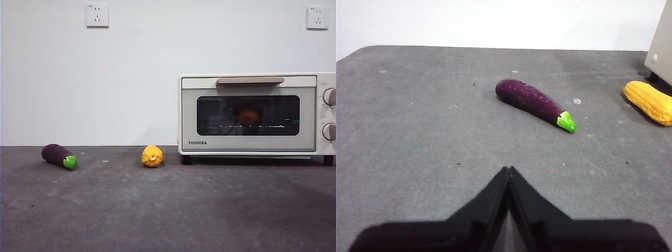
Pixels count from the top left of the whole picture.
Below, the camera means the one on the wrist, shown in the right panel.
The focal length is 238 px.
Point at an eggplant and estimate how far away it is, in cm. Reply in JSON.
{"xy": [533, 102], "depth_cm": 39.0}
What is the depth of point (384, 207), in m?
0.243
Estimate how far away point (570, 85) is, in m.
0.515
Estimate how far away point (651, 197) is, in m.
0.265
